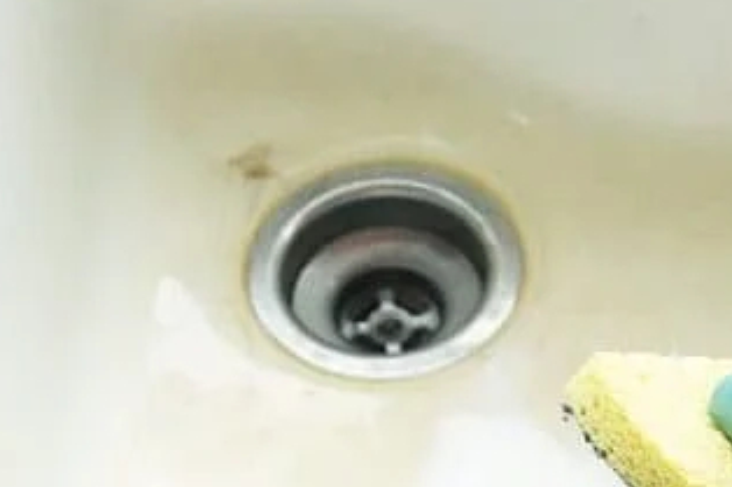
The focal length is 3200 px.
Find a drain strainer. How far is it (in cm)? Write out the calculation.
Position in the image: (385, 271)
Edges: (248, 283), (521, 259)
Apparent size = sqrt((521 - 248)^2 + (283 - 259)^2) = 274 px
Actual size: about 11.2 cm
Depth = focal length * actual size / apparent size = 3200 * 11.2 / 274 = 130.8 cm
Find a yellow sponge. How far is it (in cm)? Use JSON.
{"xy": [695, 467], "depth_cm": 104.4}
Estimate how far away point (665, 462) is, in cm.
104.7
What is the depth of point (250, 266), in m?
1.291
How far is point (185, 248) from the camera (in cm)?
129.2
